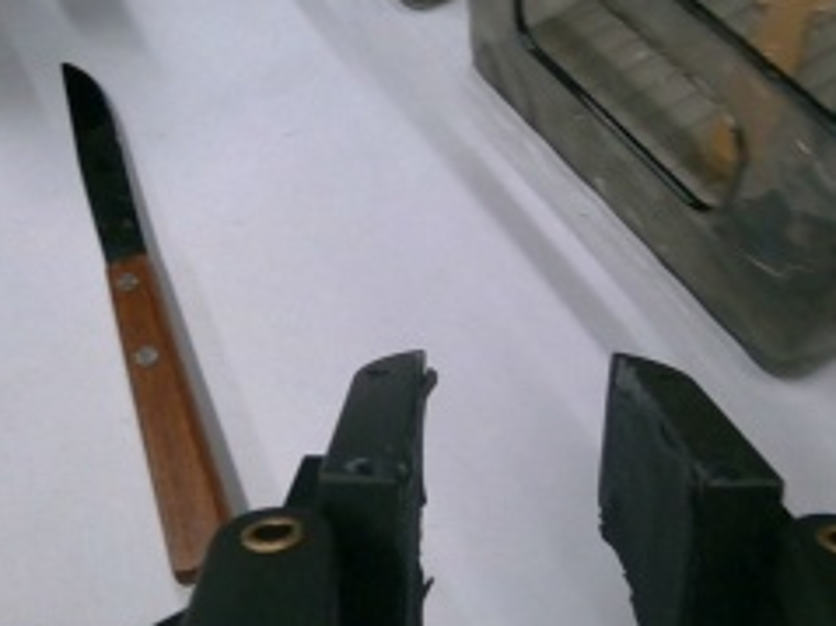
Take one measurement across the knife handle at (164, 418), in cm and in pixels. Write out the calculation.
Physical size: about 1.4 cm
Endpoints: (143, 423), (197, 411)
Size in the image = sqrt((197 - 143)^2 + (423 - 411)^2) = 55 px
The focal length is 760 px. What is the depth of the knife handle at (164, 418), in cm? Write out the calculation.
Depth = focal length * physical size / size in the image = 760 * 1.4 / 55 = 19.3 cm
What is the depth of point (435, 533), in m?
0.180
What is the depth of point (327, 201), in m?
0.234
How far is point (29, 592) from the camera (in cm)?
18.4
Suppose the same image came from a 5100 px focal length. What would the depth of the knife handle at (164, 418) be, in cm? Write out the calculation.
Depth = focal length * physical size / size in the image = 5100 * 1.4 / 55 = 129.8 cm
